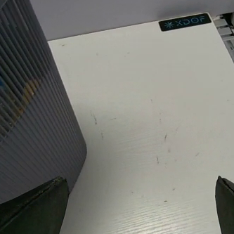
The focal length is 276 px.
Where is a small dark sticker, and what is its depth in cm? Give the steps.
Position in the image: (184, 22)
Opposite edges: (160, 26), (209, 17)
Apparent size = sqrt((209 - 160)^2 + (26 - 17)^2) = 50 px
Actual size: about 11.0 cm
Depth = focal length * actual size / apparent size = 276 * 11.0 / 50 = 60.7 cm
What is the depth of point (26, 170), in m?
0.29
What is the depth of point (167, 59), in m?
0.54
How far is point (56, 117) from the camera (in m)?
0.32
